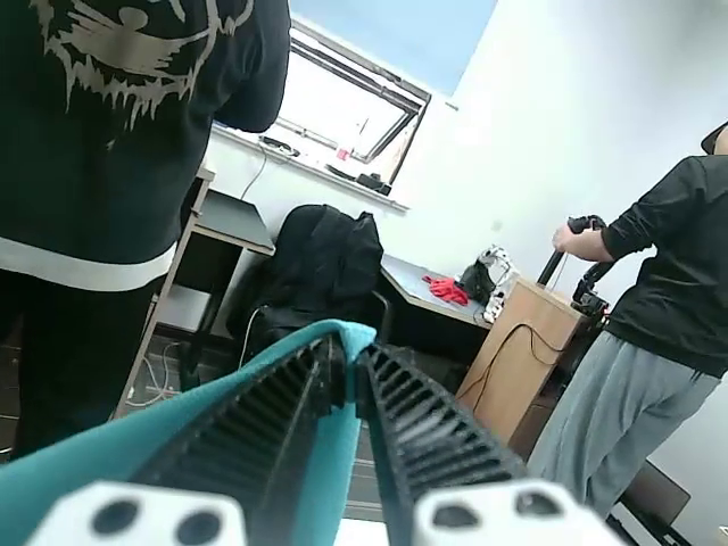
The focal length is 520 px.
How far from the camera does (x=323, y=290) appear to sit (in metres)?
2.175

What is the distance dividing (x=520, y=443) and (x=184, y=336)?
1452 mm

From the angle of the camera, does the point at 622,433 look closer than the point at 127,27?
No

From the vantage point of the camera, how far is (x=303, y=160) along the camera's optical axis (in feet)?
7.080

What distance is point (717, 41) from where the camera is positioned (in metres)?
2.513

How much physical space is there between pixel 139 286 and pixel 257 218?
1245mm

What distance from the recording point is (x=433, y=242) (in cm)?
251.2

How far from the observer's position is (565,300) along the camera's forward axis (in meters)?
1.851

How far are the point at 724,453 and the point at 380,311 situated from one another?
1.559 metres

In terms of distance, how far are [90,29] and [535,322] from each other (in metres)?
1.682

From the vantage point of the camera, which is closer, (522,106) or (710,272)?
(710,272)

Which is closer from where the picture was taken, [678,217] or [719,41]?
[678,217]

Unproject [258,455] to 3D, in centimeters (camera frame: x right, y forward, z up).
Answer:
(-1.8, 9.3, -3.4)

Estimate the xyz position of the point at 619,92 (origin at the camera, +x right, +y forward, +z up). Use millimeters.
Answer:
(1255, 2487, 828)

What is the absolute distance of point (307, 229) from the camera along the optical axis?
212.4 centimetres

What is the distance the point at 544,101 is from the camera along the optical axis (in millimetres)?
2404

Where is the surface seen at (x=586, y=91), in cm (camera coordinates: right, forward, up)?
(107.6, 244.0, 81.8)

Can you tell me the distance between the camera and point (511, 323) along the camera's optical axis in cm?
197.7

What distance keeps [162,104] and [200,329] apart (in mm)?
1755

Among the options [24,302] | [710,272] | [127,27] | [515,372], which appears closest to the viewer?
[127,27]

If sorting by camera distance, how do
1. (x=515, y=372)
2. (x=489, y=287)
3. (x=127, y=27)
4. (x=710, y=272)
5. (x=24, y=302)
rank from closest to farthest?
(x=127, y=27) < (x=24, y=302) < (x=710, y=272) < (x=515, y=372) < (x=489, y=287)

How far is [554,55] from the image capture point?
7.648 ft

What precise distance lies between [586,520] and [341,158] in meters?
2.230
